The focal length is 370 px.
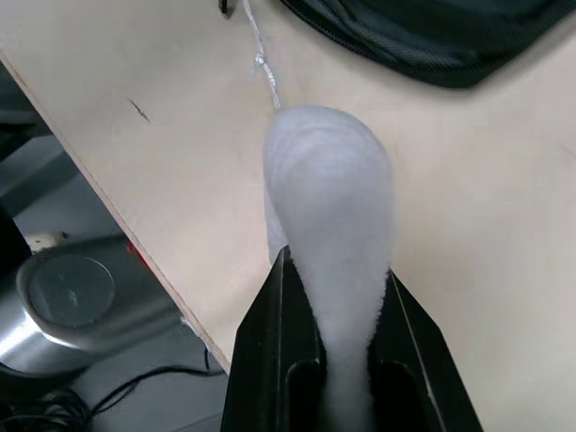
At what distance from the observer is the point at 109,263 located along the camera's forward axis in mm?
309

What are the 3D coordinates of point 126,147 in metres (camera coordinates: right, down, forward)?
(-0.066, -0.028, 0.151)

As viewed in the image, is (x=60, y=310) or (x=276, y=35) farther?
(x=60, y=310)

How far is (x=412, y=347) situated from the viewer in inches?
2.37

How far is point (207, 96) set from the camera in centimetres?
15.0

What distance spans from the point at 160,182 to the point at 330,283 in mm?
101

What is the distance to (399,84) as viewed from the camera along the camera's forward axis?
5.59 inches

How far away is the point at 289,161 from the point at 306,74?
8.0 centimetres

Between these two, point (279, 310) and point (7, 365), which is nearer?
point (279, 310)

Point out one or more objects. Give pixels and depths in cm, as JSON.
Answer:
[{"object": "white mouse", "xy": [329, 193], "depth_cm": 6.8}]

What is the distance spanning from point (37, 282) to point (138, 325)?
0.288 feet

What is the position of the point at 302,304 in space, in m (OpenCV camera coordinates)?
(0.003, 0.015, 0.064)

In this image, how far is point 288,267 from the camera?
0.222 feet

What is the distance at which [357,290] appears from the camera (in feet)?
0.22

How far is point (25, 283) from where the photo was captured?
26.3 cm

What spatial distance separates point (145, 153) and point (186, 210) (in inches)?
1.21

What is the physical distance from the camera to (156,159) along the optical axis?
148mm

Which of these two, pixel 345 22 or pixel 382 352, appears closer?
pixel 382 352
